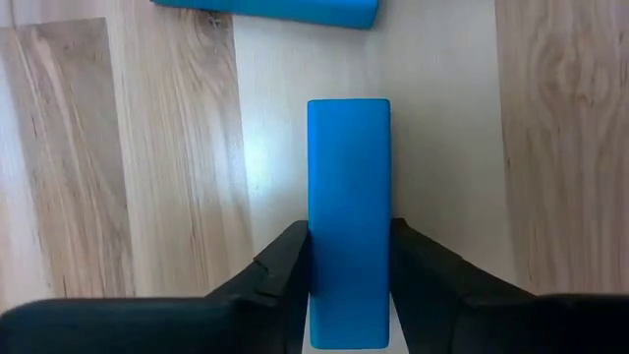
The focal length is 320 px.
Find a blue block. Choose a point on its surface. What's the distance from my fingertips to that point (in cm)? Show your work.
Where the fingertips would meet: at (346, 235), depth ≈ 11.0 cm
Blue block: at (348, 122), depth ≈ 8.7 cm
Ahead = object depth - fingertip depth = 8.7 - 11.0 = -2.3 cm
Right of the fingertips ≈ -0.2 cm
Down from the fingertips ≈ -3.5 cm
Distance = √(ahead² + right² + down²) = √((-2.3)² + (-0.2)² + (-3.5)²) = 4.2 cm
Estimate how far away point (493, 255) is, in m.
0.100
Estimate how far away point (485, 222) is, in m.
0.099
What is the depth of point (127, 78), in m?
0.098
